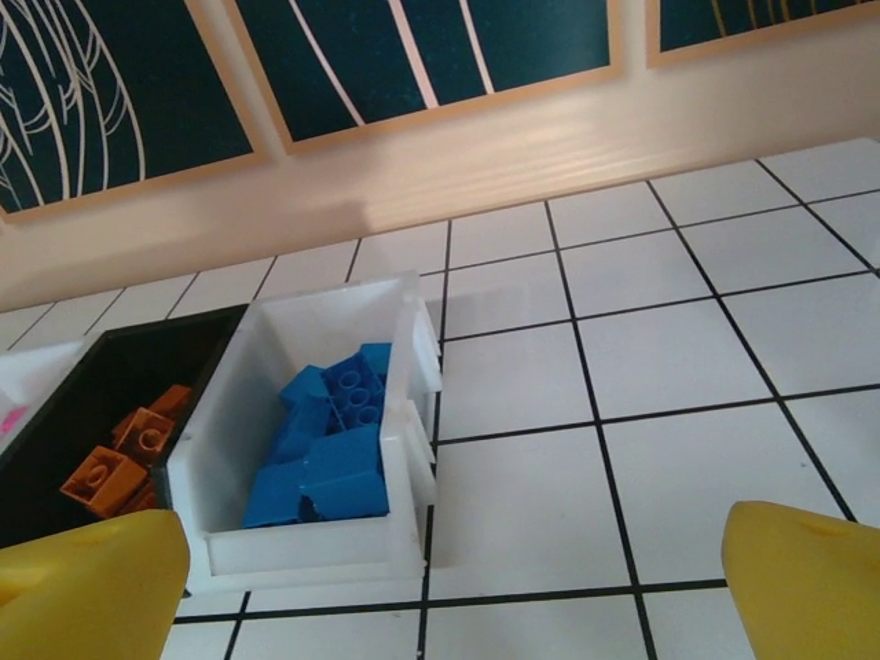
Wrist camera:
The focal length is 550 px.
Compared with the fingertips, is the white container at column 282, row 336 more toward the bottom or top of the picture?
top
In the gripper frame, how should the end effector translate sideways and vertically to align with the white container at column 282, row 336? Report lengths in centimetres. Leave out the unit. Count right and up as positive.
(-11.2, -9.6)
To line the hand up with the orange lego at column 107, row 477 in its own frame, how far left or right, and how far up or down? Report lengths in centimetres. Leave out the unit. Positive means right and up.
(-20.0, -14.7)
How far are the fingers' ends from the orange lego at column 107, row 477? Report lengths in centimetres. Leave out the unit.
30.7
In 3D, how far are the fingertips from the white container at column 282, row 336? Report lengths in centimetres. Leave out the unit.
30.7
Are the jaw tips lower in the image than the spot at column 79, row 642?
nope
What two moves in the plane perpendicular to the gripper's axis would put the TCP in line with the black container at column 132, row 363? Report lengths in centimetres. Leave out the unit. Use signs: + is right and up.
(-23.0, -12.4)
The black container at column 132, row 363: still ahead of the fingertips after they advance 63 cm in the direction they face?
nope
